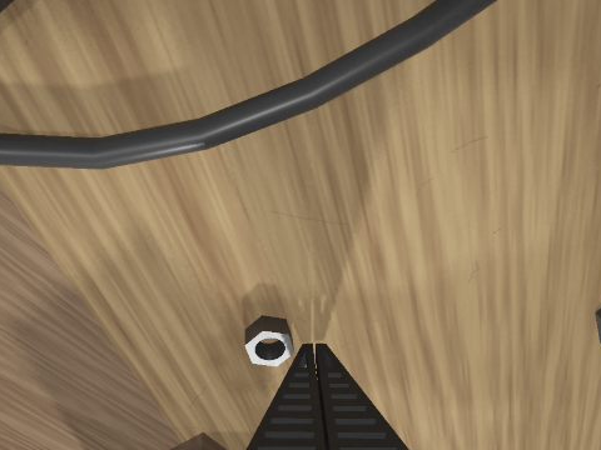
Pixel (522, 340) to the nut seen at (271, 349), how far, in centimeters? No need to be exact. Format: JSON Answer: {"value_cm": 8}
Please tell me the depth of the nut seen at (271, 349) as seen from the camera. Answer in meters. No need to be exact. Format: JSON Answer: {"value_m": 0.12}
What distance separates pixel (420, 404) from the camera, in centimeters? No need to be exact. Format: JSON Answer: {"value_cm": 14}
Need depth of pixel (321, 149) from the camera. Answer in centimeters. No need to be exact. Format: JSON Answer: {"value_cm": 9}
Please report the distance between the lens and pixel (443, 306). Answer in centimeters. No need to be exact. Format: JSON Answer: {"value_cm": 12}
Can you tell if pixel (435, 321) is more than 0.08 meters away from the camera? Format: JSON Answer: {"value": true}
